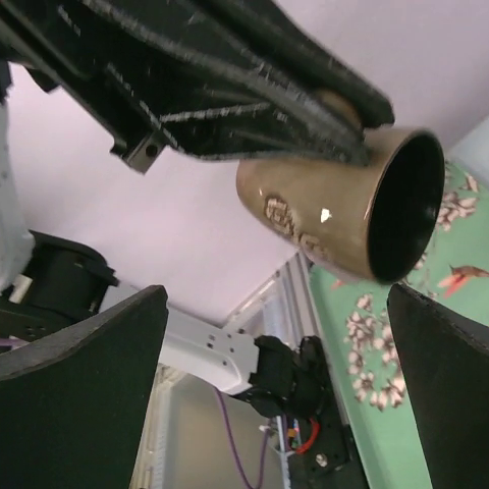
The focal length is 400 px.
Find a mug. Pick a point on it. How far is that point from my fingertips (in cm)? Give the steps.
Where the fingertips would meet: pixel (277, 292), depth ≈ 14.9 cm
Mug: pixel (363, 221), depth ≈ 13.7 cm
Forward = object depth - fingertip depth = 13.7 - 14.9 = -1.2 cm
Right of the fingertips ≈ 3.0 cm
Down from the fingertips ≈ -2.6 cm
Distance = √(forward² + right² + down²) = √((-1.2)² + 3.0² + (-2.6)²) = 4.1 cm
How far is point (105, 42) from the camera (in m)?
0.125
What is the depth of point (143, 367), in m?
0.122
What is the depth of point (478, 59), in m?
0.606
